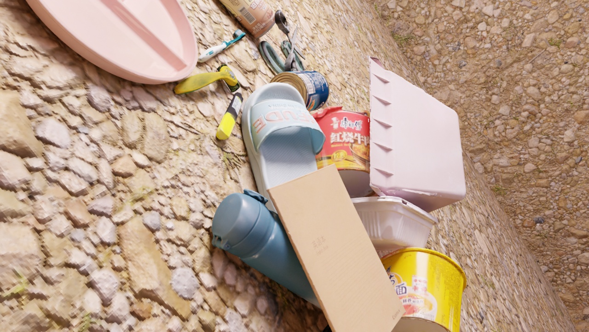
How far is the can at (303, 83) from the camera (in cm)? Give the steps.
Edge pixels: (278, 73), (322, 106)
Actual span across the view ~ 9.4 cm
Span in the image = sqrt((322 - 278)**2 + (106 - 73)**2) = 55 px
Focal length ~ 420 px
Distance = focal length * actual span / span in the image = 420 * 9.4 / 55 = 71.8 cm
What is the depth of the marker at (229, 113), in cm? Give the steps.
Edge pixels: (239, 92), (220, 140)
Actual span across the view ~ 7.0 cm
Span in the image = sqrt((239 - 220)**2 + (140 - 92)**2) = 52 px
Distance = focal length * actual span / span in the image = 420 * 7.0 / 52 = 56.5 cm
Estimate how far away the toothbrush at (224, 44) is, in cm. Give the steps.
Edge pixels: (197, 61), (242, 32)
Actual span across the view ~ 8.4 cm
Span in the image = sqrt((242 - 197)**2 + (61 - 32)**2) = 54 px
Distance = focal length * actual span / span in the image = 420 * 8.4 / 54 = 65.3 cm
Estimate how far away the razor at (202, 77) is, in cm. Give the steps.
Edge pixels: (174, 88), (239, 85)
Actual span across the view ~ 8.7 cm
Span in the image = sqrt((239 - 174)**2 + (88 - 85)**2) = 65 px
Distance = focal length * actual span / span in the image = 420 * 8.7 / 65 = 56.2 cm
